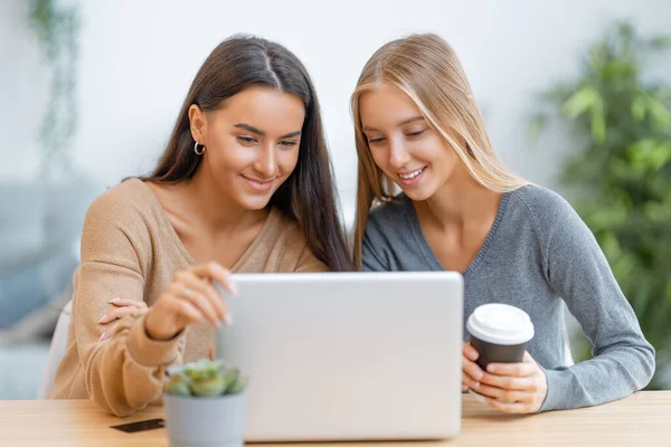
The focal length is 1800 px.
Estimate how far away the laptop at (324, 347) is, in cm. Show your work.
Edge pixels: (215, 356), (462, 356)
True size: about 31.8 cm
Apparent size = 462 - 215 = 247 px
Distance from the camera = focal length * true size / apparent size = 1800 * 31.8 / 247 = 231.7 cm
